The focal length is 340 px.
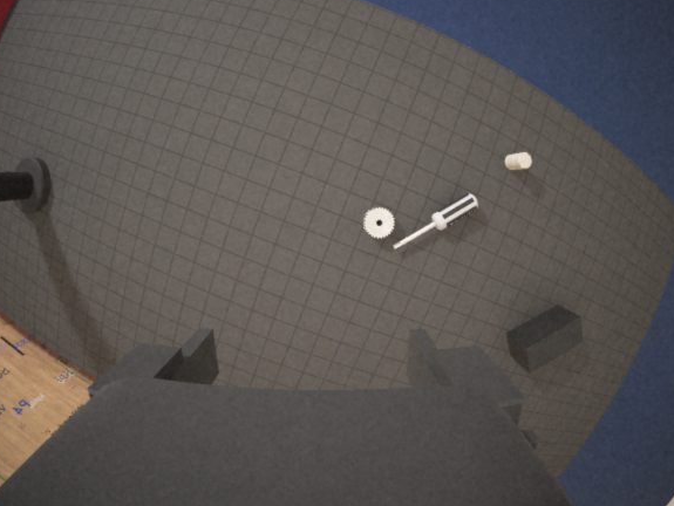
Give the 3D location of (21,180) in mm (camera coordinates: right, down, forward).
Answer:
(-464, -102, 342)

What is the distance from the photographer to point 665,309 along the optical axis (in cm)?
118.7

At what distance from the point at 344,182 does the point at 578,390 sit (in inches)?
22.20

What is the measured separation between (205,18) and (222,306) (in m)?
0.395

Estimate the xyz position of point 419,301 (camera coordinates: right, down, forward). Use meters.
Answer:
(0.109, 0.065, 0.441)

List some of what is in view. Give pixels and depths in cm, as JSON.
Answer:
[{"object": "screwdriver", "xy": [447, 216], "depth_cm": 39.8}, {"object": "block", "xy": [544, 337], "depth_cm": 39.7}, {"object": "cylinder", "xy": [518, 161], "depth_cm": 37.6}, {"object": "gear", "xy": [382, 225], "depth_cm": 40.3}]

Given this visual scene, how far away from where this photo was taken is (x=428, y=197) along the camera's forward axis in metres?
0.417

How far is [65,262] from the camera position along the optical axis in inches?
16.27

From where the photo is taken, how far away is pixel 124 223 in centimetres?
40.8

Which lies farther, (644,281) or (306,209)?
(644,281)

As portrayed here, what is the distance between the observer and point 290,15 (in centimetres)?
36.8

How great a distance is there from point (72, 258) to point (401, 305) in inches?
19.42

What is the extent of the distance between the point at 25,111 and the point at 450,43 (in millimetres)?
676

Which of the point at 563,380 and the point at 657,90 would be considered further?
the point at 657,90

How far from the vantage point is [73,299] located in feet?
1.390

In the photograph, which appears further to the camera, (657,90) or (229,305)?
(657,90)

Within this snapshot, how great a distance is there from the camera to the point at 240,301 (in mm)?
432

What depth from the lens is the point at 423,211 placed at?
42.0 cm
